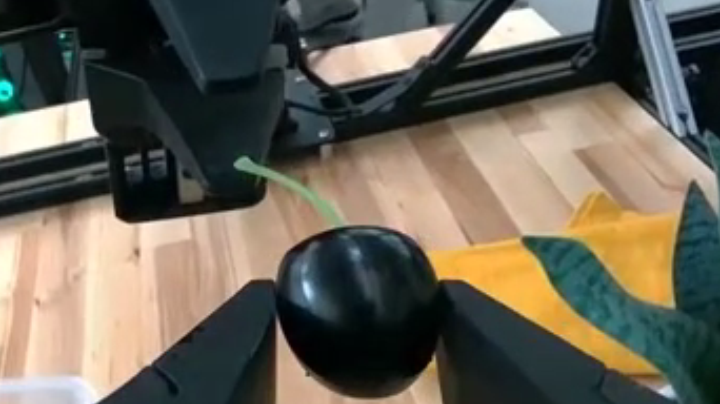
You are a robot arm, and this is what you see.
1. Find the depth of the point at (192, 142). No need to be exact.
Depth: 0.15 meters.
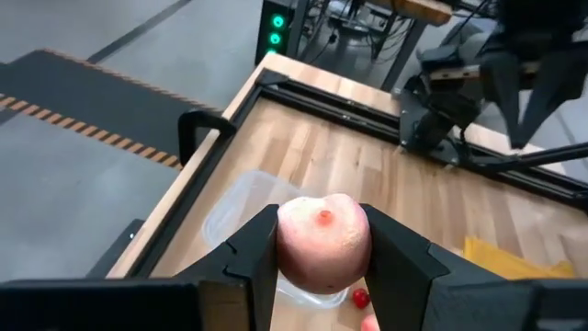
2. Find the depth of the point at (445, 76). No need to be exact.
Depth: 0.33 meters.
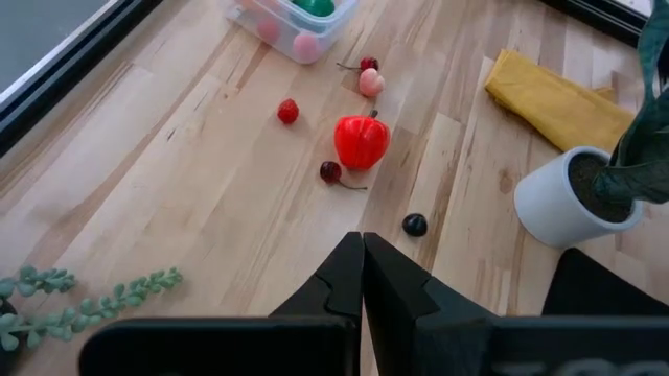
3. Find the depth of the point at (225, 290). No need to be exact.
Depth: 0.30 meters.
